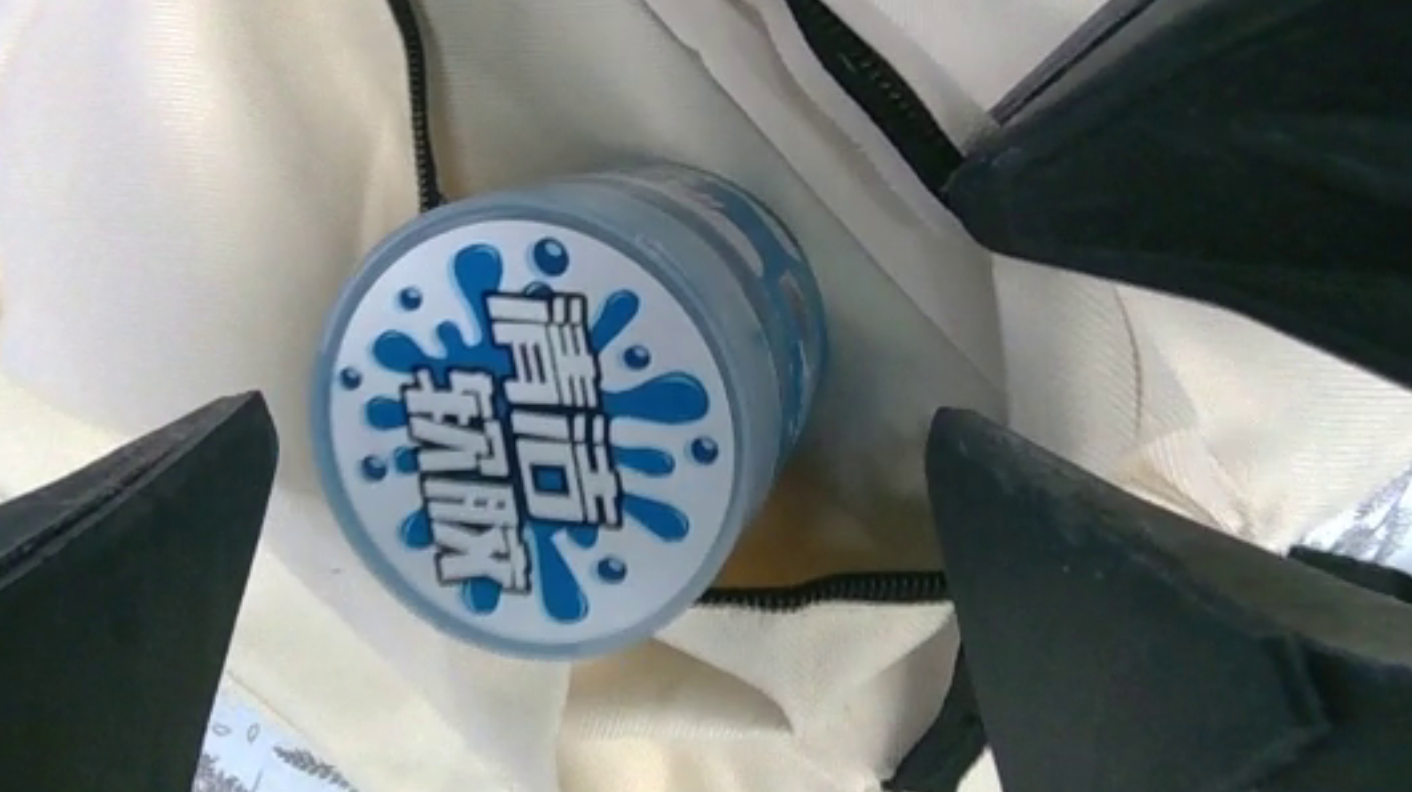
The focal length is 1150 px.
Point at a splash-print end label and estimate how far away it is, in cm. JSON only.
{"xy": [530, 455], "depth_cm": 15.5}
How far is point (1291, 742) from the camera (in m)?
0.07
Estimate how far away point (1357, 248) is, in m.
0.10
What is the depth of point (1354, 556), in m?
0.30
